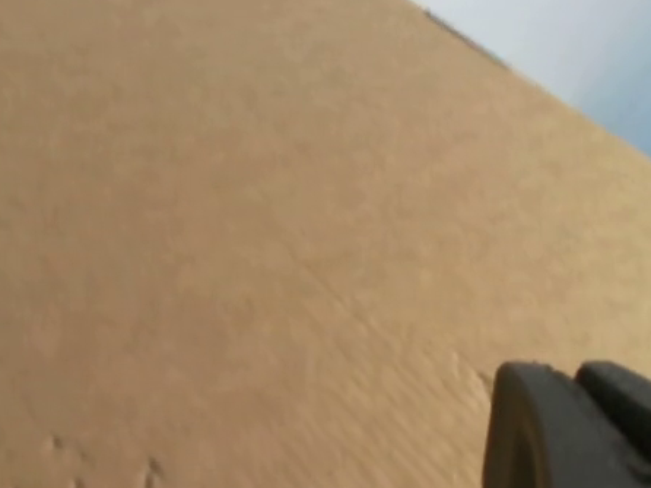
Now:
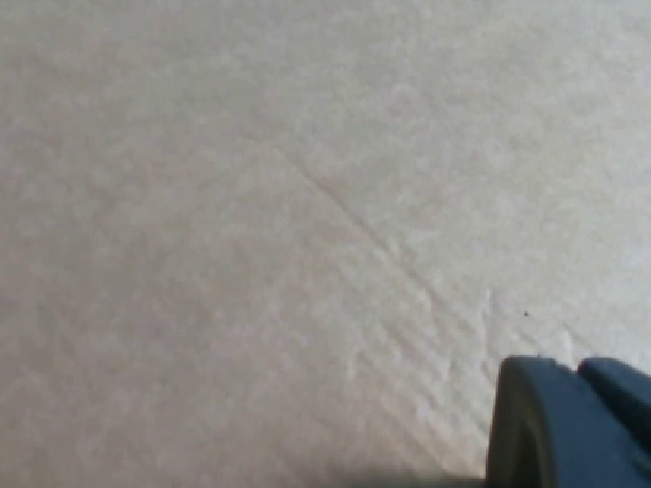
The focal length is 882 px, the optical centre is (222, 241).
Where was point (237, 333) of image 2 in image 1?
[243, 344]
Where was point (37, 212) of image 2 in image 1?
[132, 277]
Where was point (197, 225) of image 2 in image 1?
[225, 286]
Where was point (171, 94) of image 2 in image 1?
[214, 213]
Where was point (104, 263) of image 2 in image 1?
[169, 305]
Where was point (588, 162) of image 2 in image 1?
[492, 254]
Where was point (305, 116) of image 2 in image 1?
[298, 225]
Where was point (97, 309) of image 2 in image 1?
[164, 328]
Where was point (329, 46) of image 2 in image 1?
[319, 182]
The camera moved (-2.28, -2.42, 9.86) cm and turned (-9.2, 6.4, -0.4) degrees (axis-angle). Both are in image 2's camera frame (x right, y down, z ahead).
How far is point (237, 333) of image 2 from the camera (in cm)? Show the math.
Match in image 1: (243, 344)
Lens distortion: small
Without the rotation = (243, 344) rotated by (9.2, -6.4, 0.4) degrees = (144, 202)
Disparity in y = 202 - 333 = -131 px
Pixels from centre = 202 - 241 = -39 px
Depth = (focal length × move down - pixels from centre × move ahead) / disparity = (882 × (-2.42) - (-39) × 9.86) / (-131) = (-2134.44 - (-384.54)) / (-131) = -1749.9 / (-131) = 13.4 cm
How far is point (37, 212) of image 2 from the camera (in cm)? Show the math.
Match in image 1: (132, 277)
Lens distortion: small
Without the rotation = (132, 277) rotated by (9.2, -6.4, 0.4) degrees = (30, 133)
Disparity in y = 133 - 212 = -79 px
Pixels from centre = 133 - 241 = -108 px
Depth = (focal length × move down - pixels from centre × move ahead) / disparity = (882 × (-2.42) - (-108) × 9.86) / (-79) = (-2134.44 - (-1064.88)) / (-79) = -1069.56 / (-79) = 13.5 cm
